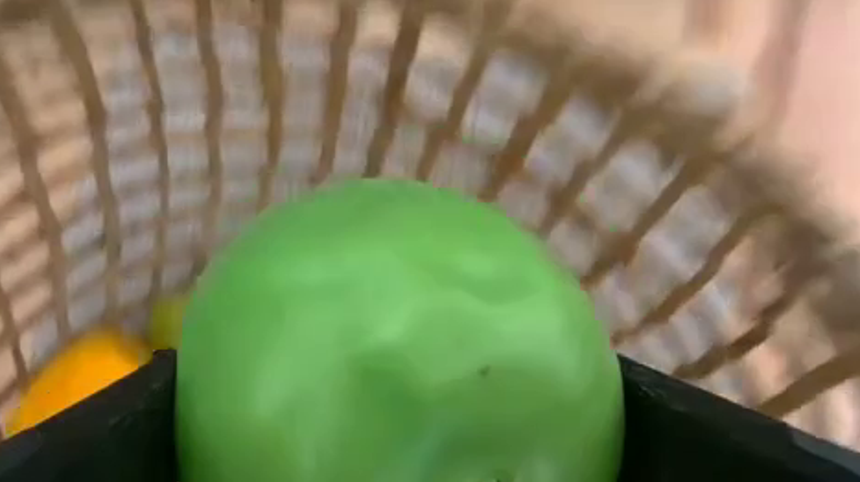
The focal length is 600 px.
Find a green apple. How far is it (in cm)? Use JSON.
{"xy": [400, 385], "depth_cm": 7.4}
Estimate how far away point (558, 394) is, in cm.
8.0
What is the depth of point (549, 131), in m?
0.197
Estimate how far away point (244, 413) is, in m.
0.079
